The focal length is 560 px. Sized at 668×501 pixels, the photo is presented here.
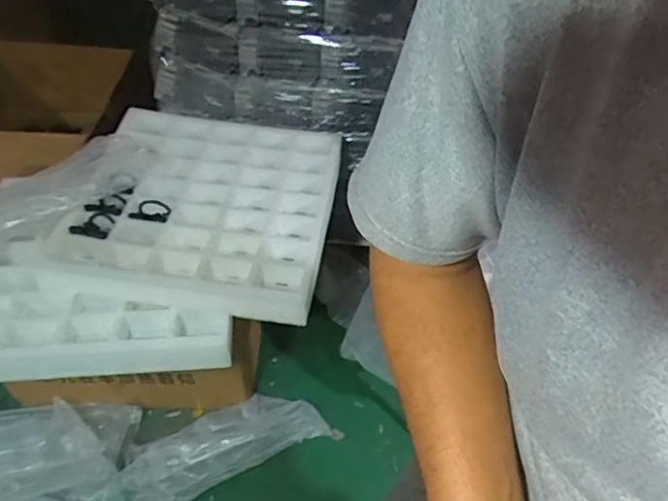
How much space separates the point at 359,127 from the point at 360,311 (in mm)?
455

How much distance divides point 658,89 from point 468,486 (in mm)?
260

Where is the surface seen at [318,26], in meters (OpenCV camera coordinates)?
(-0.034, -0.502, 1.245)

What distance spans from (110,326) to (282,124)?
651 mm

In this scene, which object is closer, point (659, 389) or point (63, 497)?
point (659, 389)

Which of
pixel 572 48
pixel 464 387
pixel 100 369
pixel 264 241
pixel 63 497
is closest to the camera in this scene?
pixel 572 48

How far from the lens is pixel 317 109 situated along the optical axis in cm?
136.6

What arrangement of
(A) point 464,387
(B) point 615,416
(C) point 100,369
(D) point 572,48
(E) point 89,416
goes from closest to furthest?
(D) point 572,48 → (B) point 615,416 → (A) point 464,387 → (C) point 100,369 → (E) point 89,416

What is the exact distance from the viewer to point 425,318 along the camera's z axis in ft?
1.221

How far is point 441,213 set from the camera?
0.305 m

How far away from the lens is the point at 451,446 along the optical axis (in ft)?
1.160

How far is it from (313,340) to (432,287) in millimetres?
1215

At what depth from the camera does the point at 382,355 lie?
51.80 inches

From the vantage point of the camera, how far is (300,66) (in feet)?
4.297

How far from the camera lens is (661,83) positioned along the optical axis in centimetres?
17.7

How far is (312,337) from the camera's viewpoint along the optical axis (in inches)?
61.63

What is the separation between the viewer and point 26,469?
4.096 ft

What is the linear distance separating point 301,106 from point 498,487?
115.4 centimetres

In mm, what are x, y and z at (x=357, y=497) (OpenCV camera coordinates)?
(56, 586, 1317)

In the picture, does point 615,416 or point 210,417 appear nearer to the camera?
point 615,416

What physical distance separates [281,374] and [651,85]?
1.401 meters

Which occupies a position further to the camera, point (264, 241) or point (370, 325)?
point (370, 325)

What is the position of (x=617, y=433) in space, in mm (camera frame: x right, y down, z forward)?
(116, 75, 228)
